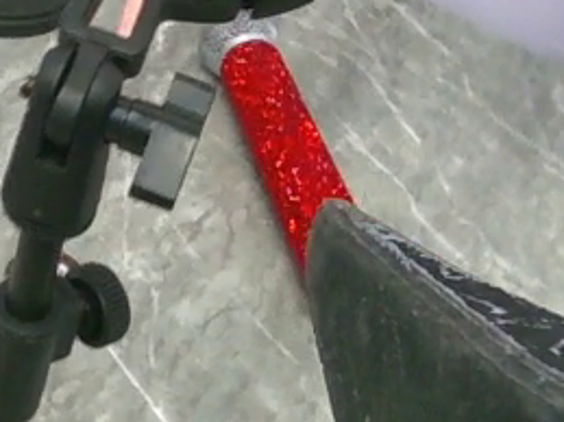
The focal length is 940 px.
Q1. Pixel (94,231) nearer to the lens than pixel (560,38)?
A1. Yes.

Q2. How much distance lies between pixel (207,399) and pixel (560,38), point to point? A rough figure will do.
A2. 20 inches.

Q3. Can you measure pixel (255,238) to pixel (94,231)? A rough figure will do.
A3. 3 inches.

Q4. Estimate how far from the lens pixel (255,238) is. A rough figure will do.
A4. 20 inches.

